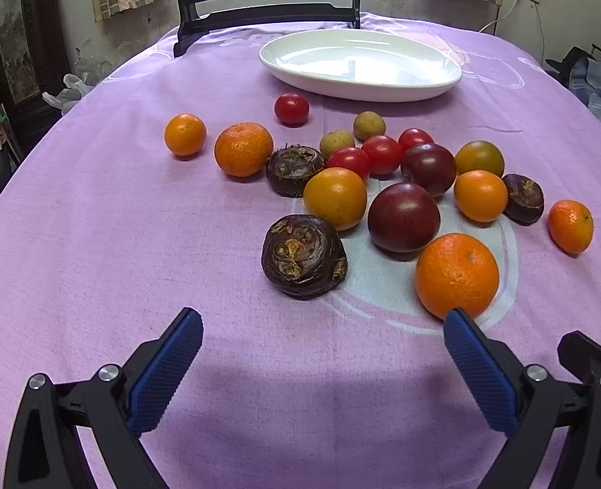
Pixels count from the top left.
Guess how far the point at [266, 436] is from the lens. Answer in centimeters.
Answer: I'd say 11.3 cm.
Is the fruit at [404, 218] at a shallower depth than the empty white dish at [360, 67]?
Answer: Yes
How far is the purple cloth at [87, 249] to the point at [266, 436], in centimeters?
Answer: Just about 17.9 cm.
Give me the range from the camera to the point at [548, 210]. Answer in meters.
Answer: 0.180 m or so.
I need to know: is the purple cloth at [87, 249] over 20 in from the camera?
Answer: No
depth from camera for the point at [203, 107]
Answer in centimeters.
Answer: Close to 28.5 cm.
